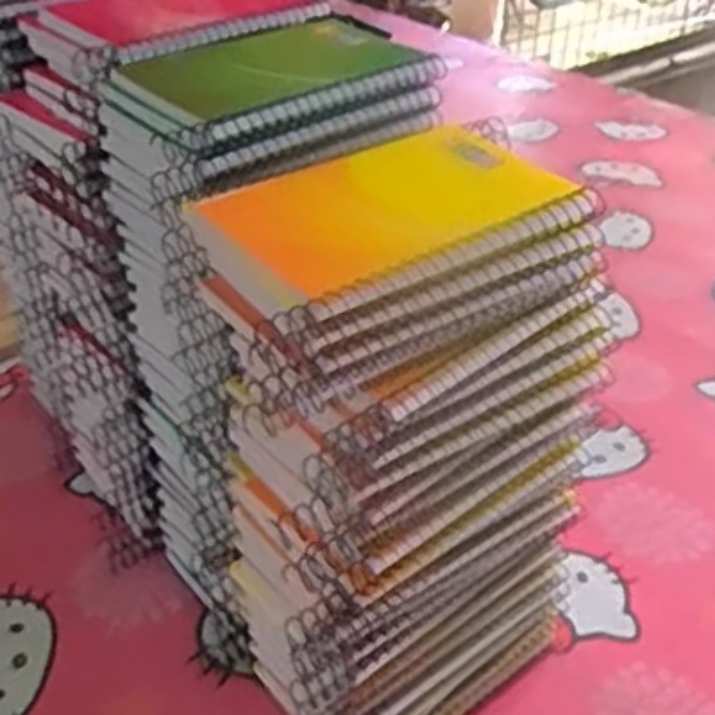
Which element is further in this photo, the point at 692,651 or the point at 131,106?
the point at 692,651

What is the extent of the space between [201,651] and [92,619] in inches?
2.55

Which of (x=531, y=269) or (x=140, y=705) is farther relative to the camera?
(x=140, y=705)

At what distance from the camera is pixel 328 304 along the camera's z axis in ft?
1.09

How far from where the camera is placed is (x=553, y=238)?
0.38m

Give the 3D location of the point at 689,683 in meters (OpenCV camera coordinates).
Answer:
(0.168, 0.163, 0.548)

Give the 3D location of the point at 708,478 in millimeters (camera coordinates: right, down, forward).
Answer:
(224, 75, 674)

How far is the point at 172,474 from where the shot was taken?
58.0 centimetres

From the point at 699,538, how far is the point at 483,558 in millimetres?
222

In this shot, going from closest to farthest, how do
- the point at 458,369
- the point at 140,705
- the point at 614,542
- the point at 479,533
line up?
the point at 458,369
the point at 479,533
the point at 140,705
the point at 614,542

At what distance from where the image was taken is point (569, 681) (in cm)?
54.5

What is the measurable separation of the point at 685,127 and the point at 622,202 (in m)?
0.26

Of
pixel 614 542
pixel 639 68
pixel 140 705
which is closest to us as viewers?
pixel 140 705

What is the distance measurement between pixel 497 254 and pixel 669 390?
0.43m

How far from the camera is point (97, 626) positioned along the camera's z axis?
22.53 inches

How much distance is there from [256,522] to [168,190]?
15.7 cm

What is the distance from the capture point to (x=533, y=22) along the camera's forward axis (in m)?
2.26

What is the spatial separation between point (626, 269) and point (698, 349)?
5.30 inches

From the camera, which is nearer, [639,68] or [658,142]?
[658,142]

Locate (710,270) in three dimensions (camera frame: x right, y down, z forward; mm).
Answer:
(312, -77, 908)

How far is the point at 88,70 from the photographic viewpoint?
0.47 metres

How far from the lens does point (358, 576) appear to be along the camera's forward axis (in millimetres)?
398

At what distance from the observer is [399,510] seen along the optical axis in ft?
1.30
